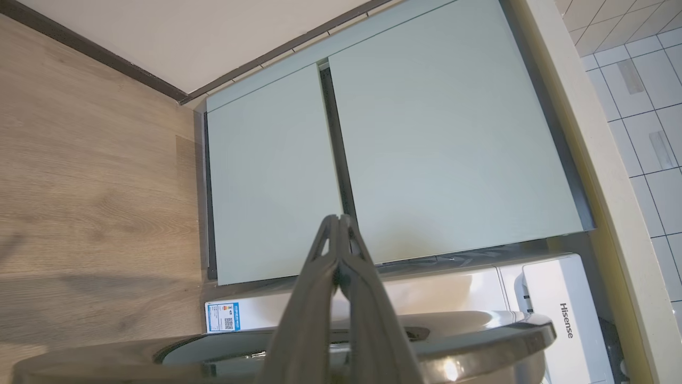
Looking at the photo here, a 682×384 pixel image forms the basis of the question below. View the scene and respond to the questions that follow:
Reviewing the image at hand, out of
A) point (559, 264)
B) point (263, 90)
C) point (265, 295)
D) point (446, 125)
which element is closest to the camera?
point (559, 264)

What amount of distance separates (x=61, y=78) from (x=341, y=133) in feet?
2.067

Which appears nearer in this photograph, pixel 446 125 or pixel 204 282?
pixel 446 125

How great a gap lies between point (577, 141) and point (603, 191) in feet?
0.255

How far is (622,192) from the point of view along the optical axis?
1.107ft

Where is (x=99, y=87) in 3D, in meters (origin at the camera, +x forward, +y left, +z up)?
(0.610, 0.588, 0.242)

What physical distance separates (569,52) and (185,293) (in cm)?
93.4

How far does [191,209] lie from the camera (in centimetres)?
75.7

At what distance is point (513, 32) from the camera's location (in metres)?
0.445

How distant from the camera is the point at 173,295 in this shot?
2.076 ft

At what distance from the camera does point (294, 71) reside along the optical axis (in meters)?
0.654

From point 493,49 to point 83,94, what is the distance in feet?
2.868

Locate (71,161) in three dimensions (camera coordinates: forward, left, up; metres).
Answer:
(0.520, 0.561, 0.052)

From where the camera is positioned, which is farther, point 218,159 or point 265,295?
point 218,159

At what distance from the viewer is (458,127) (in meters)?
0.464

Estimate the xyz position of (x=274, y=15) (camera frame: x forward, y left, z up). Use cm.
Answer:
(58.3, 15.0, 38.8)

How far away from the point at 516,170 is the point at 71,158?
85.4 centimetres

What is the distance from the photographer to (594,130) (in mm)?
354

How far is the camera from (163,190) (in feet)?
2.273

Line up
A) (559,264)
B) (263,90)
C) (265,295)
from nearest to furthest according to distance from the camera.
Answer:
1. (559,264)
2. (265,295)
3. (263,90)

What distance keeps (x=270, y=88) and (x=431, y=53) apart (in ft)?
1.312

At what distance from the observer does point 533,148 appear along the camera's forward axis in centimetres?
41.1

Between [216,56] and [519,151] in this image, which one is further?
[216,56]
